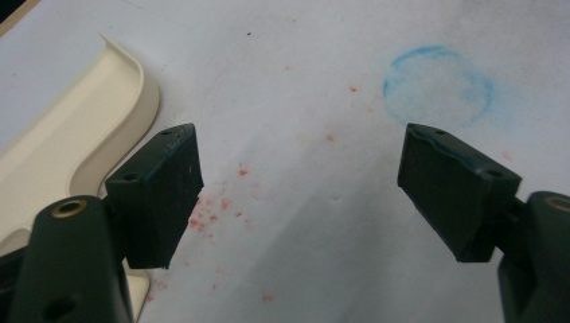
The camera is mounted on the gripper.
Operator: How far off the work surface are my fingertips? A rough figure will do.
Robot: 0.03 meters.
